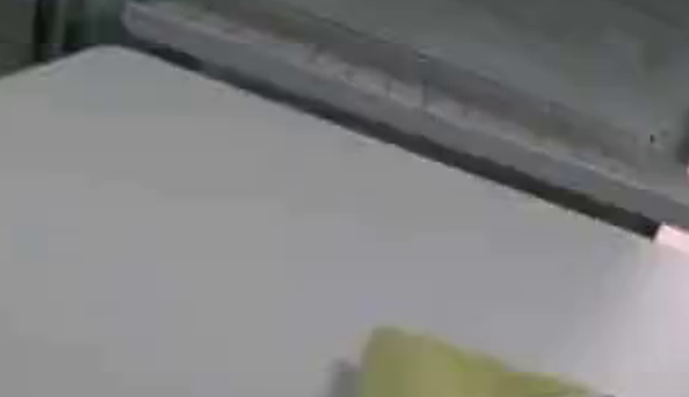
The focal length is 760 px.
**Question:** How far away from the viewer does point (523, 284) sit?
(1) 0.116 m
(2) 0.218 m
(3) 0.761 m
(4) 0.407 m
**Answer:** 4

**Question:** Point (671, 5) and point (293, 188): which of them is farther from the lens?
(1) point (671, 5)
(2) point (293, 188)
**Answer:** 1

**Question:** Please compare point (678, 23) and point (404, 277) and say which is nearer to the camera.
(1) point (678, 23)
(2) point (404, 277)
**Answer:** 2

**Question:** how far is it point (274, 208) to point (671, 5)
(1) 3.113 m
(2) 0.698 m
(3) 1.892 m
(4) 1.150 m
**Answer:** 4

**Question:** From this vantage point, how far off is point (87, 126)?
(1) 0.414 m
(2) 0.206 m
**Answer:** 1

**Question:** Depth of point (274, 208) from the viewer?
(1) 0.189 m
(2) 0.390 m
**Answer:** 2

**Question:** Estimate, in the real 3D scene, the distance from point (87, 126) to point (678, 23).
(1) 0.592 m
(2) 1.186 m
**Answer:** 2

